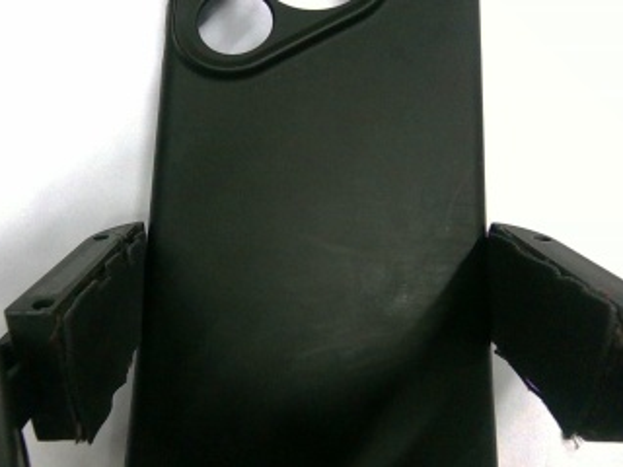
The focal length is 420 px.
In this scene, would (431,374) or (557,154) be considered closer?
(431,374)

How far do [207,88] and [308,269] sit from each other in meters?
0.043

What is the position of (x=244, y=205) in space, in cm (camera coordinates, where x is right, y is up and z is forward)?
(-1.4, 0.6, 8.5)

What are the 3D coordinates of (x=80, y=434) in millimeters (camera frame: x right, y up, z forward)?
(-35, -31, 61)

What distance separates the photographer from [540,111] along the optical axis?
0.414 feet

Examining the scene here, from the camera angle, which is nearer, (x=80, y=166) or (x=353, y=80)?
(x=353, y=80)

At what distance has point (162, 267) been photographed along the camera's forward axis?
0.083 meters

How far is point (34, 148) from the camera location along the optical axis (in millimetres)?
112

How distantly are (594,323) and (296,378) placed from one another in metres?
0.049

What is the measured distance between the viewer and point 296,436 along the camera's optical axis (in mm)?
82

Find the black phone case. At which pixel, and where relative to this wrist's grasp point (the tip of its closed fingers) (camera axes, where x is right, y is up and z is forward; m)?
(320, 242), offset (0.002, 0.006, -0.029)

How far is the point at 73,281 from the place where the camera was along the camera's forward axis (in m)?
0.063

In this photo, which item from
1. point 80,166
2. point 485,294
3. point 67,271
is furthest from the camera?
point 80,166

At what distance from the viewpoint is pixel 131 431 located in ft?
0.265

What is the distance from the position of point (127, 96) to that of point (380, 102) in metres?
0.073

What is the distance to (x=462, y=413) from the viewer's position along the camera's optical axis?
88mm

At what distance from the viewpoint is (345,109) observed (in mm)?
89

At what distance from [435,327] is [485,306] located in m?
0.012
